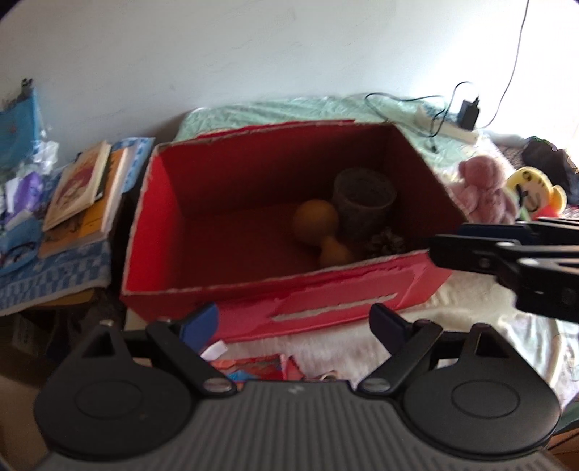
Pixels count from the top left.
Checking: how far is the spot at pixel 323,245 from my camera right now in centimeters? The depth is 30.8 centimetres.
distance from camera to the spot at pixel 274,239 in centimeters? 35.5 centimetres, roughly.
How far away does the spot at pixel 528,227 sit from the point where this was shot in centimeters? It's 12.3 centimetres away.
distance the spot at pixel 323,245 and the spot at pixel 528,227
Give it in centimeters. Looks like 21.8 centimetres.
